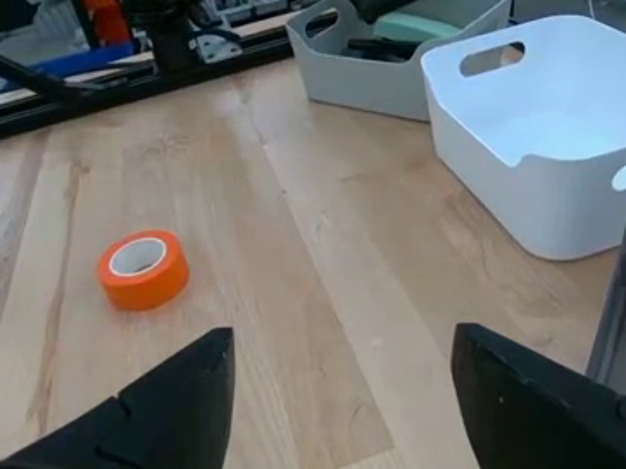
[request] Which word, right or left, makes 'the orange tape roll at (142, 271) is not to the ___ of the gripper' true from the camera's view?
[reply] right
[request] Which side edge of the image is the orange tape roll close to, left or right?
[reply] left
